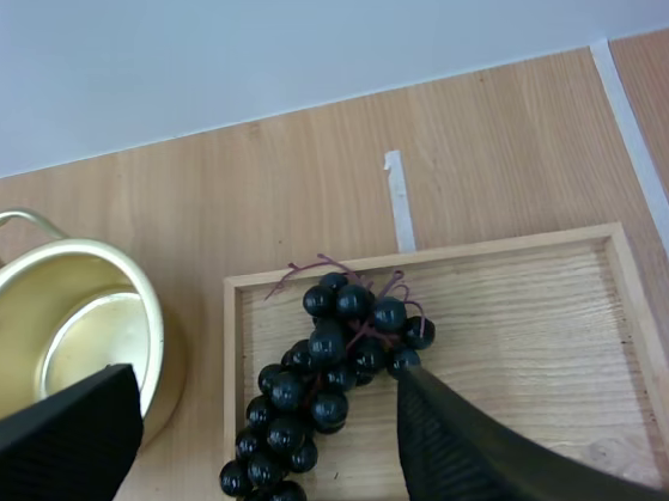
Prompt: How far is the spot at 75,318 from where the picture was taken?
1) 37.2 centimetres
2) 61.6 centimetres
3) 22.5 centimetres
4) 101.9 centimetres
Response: 1

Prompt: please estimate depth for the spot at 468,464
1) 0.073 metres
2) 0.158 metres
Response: 1

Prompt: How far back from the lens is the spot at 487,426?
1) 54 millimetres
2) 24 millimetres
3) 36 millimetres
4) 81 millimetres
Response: 4

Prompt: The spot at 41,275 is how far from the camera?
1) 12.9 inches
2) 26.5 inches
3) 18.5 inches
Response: 1

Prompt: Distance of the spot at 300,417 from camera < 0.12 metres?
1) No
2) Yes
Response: 1

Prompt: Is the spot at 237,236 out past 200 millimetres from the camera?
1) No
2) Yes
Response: 2

